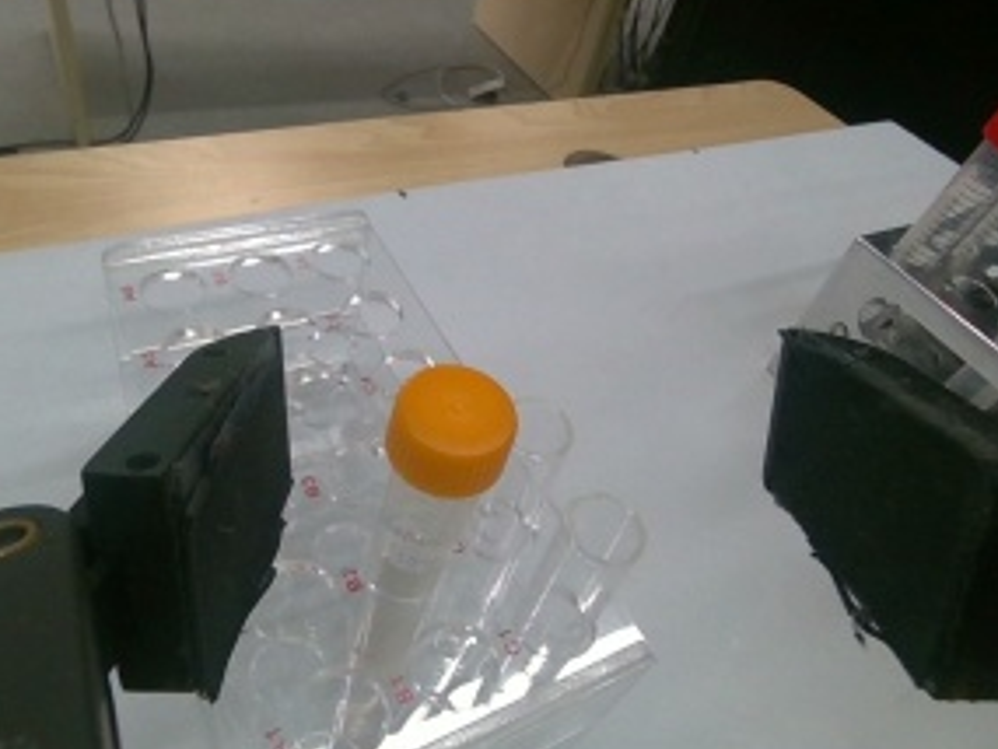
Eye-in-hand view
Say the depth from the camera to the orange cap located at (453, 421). The z-distance from the camera to the orange cap located at (453, 421) is 123 millimeters.
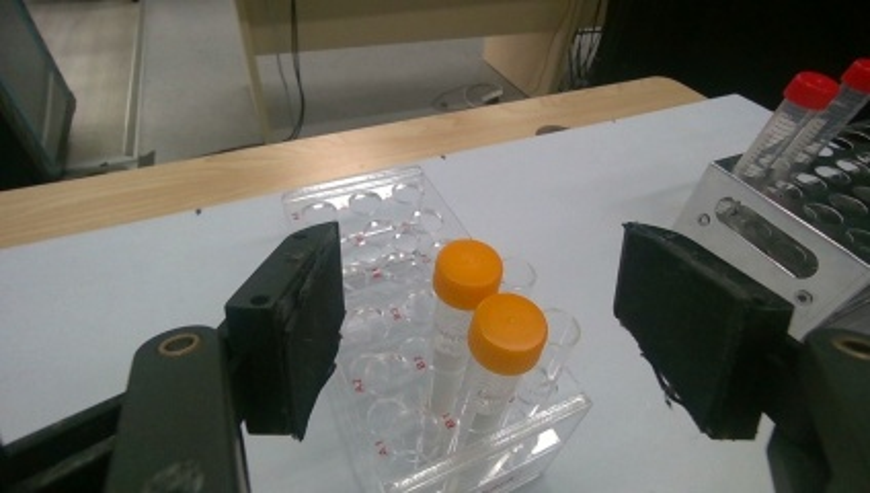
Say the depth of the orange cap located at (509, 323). The z-distance from the camera to the orange cap located at (509, 323) is 120 millimeters.
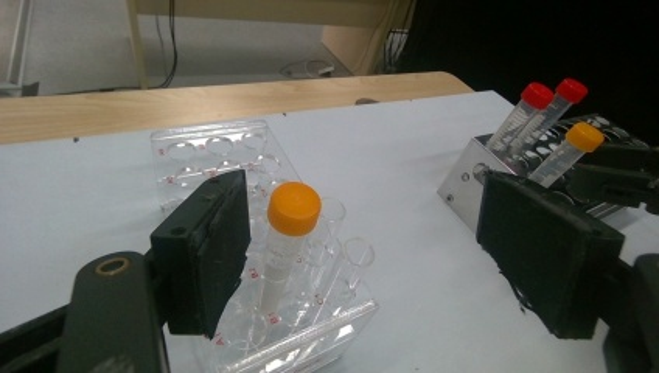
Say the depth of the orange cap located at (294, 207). The z-distance from the camera to the orange cap located at (294, 207) is 133 millimeters.
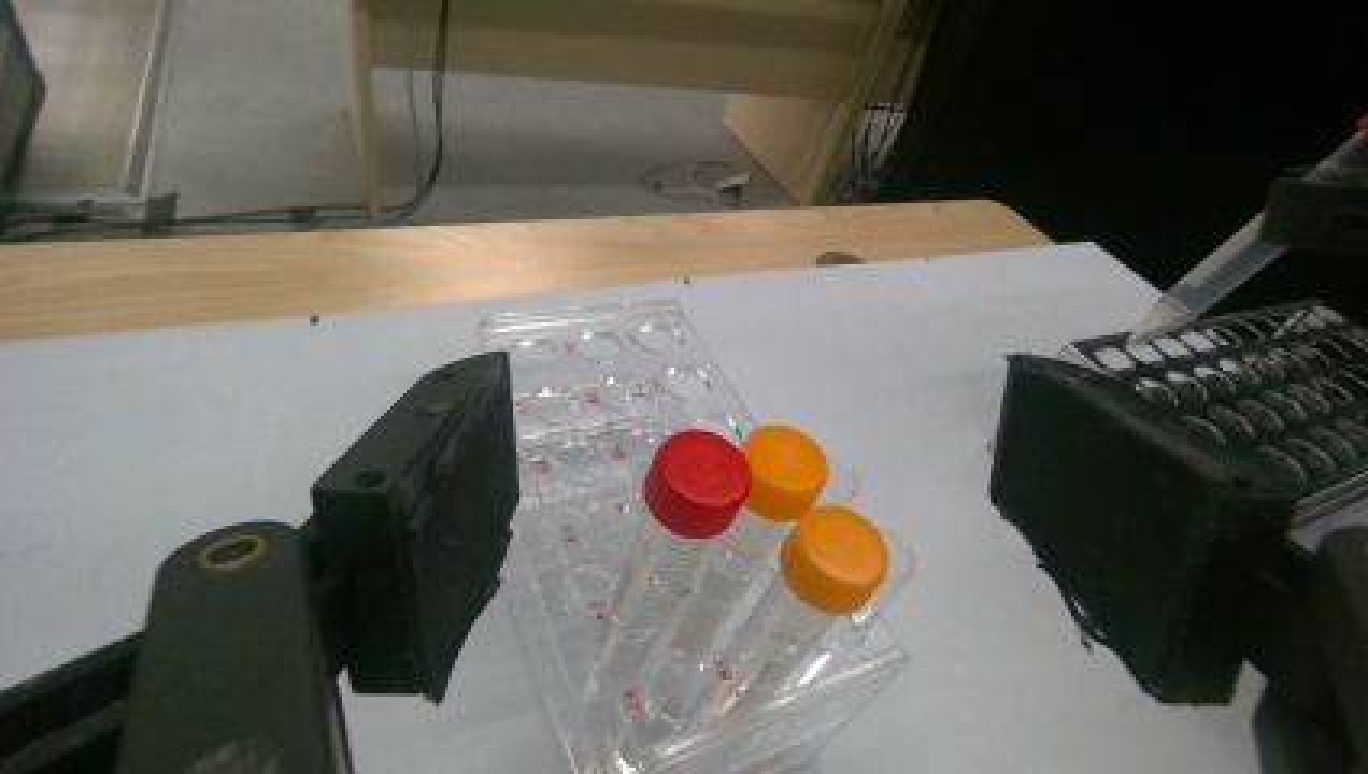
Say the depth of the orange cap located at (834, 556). The z-distance from the camera to the orange cap located at (834, 556) is 143 millimeters.
